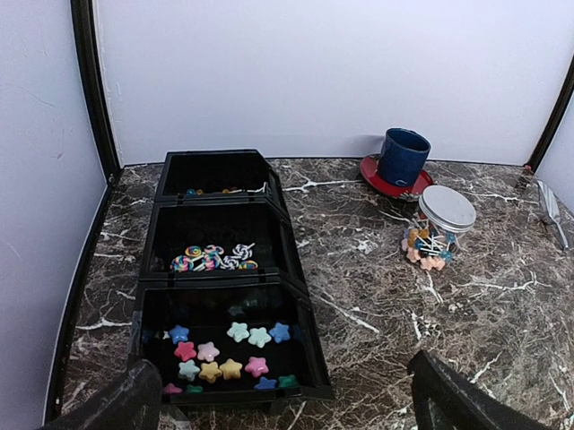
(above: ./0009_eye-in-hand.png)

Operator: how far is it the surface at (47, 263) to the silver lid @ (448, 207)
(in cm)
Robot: Approx. 54.5 cm
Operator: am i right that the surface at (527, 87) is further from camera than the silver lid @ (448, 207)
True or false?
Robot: True
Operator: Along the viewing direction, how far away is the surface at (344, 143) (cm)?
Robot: Approx. 63.1 cm
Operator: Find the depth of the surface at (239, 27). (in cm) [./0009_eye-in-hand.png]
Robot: Approx. 44.7 cm
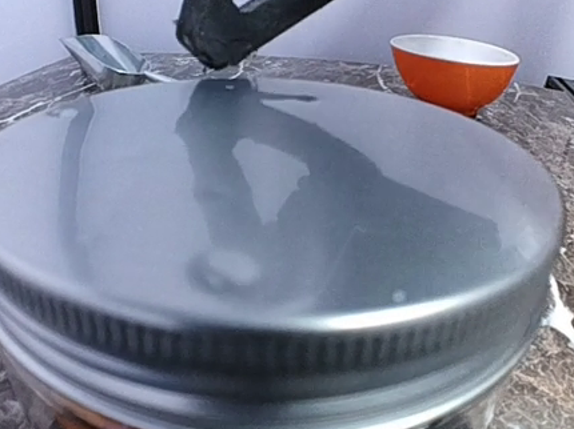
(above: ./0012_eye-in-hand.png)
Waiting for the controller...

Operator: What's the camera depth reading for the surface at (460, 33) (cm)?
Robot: Approx. 55.3 cm
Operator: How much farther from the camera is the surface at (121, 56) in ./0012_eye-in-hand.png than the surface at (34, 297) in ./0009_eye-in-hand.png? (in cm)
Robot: 13.1 cm
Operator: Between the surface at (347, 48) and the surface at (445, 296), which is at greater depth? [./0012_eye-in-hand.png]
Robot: The surface at (347, 48)
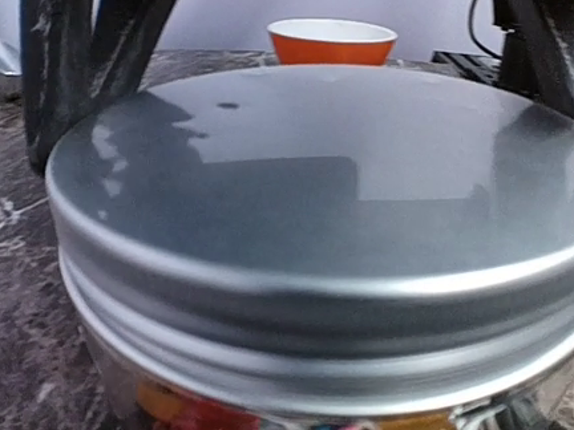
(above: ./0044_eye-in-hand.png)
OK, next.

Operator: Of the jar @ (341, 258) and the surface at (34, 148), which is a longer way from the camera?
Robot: The surface at (34, 148)
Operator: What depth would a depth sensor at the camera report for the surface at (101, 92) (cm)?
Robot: Approx. 7.8 cm
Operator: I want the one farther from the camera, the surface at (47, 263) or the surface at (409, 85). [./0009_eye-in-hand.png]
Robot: The surface at (409, 85)
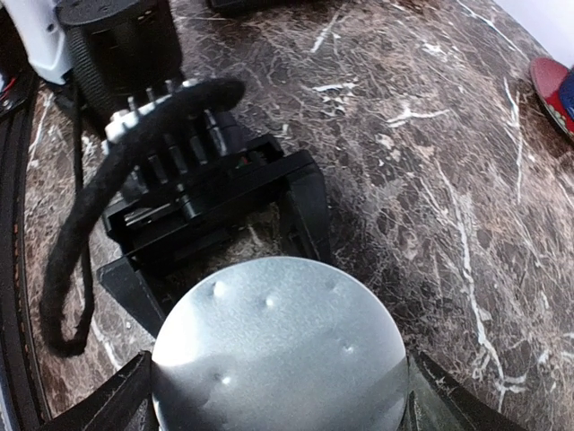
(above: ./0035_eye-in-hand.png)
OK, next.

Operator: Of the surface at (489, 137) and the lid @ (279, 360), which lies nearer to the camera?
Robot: The lid @ (279, 360)
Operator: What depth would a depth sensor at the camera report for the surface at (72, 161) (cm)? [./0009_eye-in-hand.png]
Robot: Approx. 41.4 cm
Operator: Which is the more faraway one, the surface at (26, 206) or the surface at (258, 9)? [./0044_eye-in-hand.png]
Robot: The surface at (258, 9)
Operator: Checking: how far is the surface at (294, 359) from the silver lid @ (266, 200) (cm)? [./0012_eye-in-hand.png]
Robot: Approx. 2.0 cm
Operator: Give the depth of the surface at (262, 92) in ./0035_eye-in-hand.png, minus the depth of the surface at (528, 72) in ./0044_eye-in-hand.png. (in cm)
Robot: -11.5 cm
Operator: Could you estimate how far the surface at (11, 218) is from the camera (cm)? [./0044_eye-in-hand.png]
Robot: Approx. 21.7 cm
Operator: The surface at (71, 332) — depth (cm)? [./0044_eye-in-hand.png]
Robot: Approx. 15.7 cm
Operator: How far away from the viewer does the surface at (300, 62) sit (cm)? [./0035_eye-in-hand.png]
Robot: Approx. 27.2 cm
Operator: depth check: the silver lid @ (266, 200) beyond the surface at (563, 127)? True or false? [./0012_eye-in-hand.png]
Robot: False
